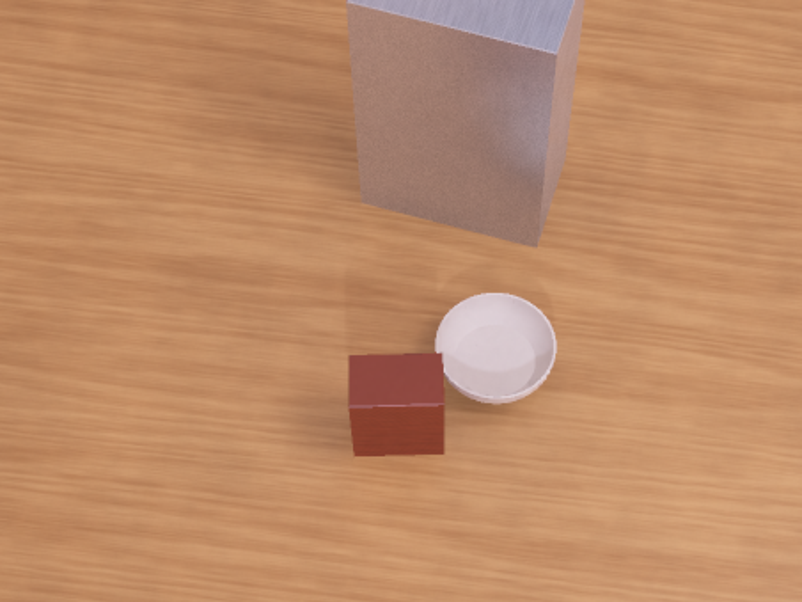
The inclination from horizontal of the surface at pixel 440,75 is 90 degrees.
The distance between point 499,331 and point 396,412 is 13.6 cm.
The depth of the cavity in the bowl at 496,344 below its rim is 2.2 cm.
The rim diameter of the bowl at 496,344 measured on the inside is 8.2 cm.
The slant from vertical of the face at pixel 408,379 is 90 degrees.
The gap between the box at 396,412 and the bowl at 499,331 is 0.8 cm.
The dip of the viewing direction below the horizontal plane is 59 degrees.
